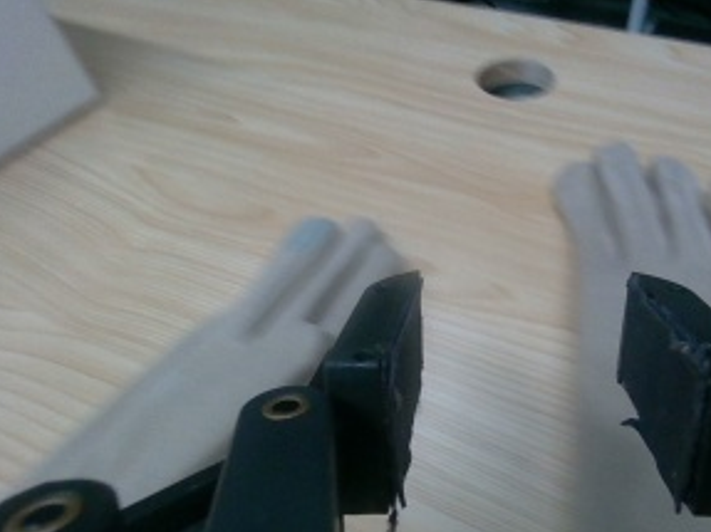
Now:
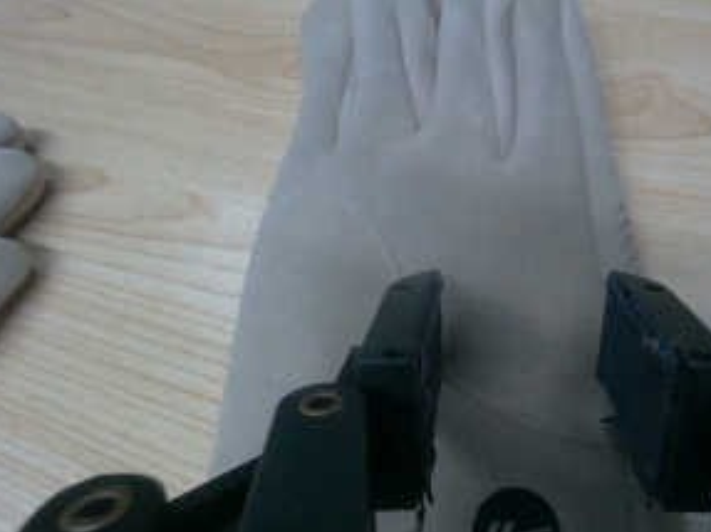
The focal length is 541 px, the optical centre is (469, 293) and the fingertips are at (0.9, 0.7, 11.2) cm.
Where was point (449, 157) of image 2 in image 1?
[691, 280]
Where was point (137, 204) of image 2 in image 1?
[459, 286]
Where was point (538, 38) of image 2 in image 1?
out of view
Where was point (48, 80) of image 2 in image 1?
[372, 197]
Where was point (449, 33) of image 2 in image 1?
[676, 208]
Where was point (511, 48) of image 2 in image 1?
out of view
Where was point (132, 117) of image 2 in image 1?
[440, 229]
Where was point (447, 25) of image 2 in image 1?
[673, 203]
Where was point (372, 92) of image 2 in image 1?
[639, 237]
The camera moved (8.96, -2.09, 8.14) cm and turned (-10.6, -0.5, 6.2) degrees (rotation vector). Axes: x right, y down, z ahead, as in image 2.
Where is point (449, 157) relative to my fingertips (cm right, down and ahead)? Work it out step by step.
Same point in image 1: (691, 280)
Lens distortion: small
Without the rotation = (691, 280) rotated by (10.6, 0.5, -6.2) degrees = (694, 153)
Parallax in x = 694 - 449 = 245 px
Pixels from centre = 694 - 469 = 225 px
Depth = (focal length · move right - pixels from centre · move ahead) / parallax = (541 · 8.96 - 225 · 8.14) / 245 = (4847.36 - 1831.5) / 245 = 3015.86 / 245 = 12.3 cm
Right of the camera = (x - centre x) · depth / focal length = (449 - 469) · 12.3 / 541 = -0.5 cm
Down from the camera = (y - centre y) · depth / focal length = (157 - 293) · 12.3 / 541 = -3.1 cm
From the fingertips = (right, down, depth) - fingertips = (-0.5, -3.1, 12.3) - (0.9, 0.7, 11.2) = (-1.4, -3.8, 1.1) cm
Between the fingers? no
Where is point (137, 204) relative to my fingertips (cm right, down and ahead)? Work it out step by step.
Same point in image 1: (459, 286)
Lens distortion: small
Without the rotation = (459, 286) rotated by (10.6, 0.5, -6.2) degrees = (457, 186)
Parallax in x = 457 - 137 = 320 px
Pixels from centre = 457 - 469 = -12 px
Depth = (focal length · move right - pixels from centre · move ahead) / parallax = (541 · 8.96 - (-12) · 8.14) / 320 = (4847.36 - (-97.68)) / 320 = 4945.04 / 320 = 15.5 cm
Right of the camera = (x - centre x) · depth / focal length = (137 - 469) · 15.5 / 541 = -9.5 cm
Down from the camera = (y - centre y) · depth / focal length = (204 - 293) · 15.5 / 541 = -2.5 cm
From the fingertips = (right, down, depth) - fingertips = (-9.5, -2.5, 15.5) - (0.9, 0.7, 11.2) = (-10.4, -3.2, 4.3) cm
Between the fingers? no
